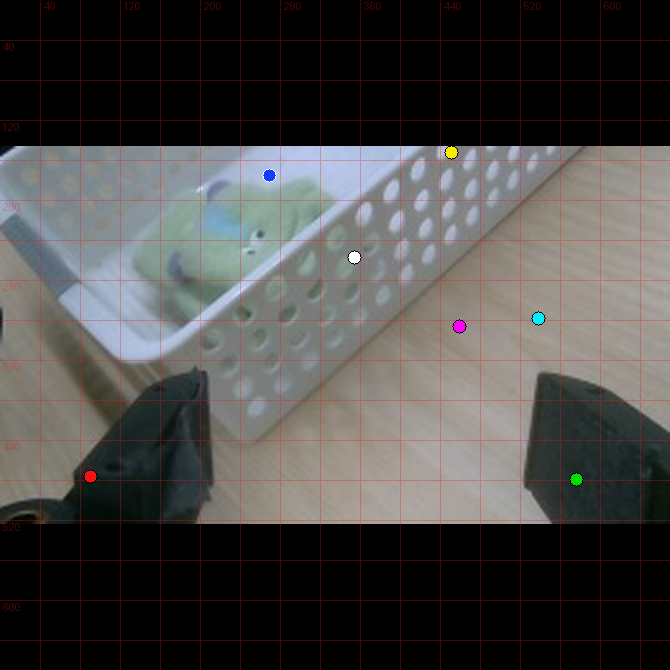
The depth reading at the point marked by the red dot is 0.064 metres.
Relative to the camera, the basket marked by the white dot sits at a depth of 0.219 metres.
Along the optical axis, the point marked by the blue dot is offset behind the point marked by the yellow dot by 0.146 metres.
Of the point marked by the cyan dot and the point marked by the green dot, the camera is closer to the point marked by the green dot.
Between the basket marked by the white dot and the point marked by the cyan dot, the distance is 0.089 metres.
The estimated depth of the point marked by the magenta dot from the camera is 0.255 metres.
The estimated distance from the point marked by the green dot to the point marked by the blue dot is 0.323 metres.
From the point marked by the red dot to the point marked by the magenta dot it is 0.210 metres.
